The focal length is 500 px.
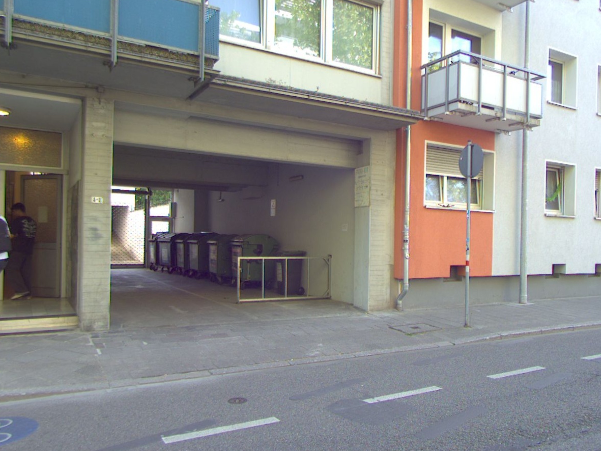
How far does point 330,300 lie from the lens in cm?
1062

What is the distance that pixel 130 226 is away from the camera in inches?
1166

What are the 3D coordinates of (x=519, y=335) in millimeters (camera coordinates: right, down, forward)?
(3670, 1762, 8242)

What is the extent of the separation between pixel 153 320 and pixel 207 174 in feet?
21.0

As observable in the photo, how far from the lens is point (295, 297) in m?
11.0

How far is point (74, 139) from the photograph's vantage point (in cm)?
816

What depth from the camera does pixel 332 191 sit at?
452 inches

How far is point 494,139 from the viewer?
1161 centimetres

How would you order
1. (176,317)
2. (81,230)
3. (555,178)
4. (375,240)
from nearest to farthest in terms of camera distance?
(81,230)
(176,317)
(375,240)
(555,178)

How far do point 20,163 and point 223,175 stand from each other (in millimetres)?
5589

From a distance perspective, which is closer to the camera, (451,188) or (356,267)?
(356,267)

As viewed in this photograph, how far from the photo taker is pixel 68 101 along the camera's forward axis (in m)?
7.75

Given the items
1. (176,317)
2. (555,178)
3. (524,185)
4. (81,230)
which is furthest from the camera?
(555,178)

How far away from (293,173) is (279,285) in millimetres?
2844

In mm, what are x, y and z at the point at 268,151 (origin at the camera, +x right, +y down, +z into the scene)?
(-602, -1344, 9530)

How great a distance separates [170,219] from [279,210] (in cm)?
927

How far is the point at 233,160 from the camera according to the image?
14.2 meters

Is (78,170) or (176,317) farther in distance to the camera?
(176,317)

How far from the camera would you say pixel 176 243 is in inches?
705

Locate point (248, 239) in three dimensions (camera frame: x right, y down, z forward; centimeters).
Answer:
(-138, 35, 1320)

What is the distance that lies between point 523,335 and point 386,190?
3.74 metres

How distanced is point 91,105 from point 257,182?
25.2 feet
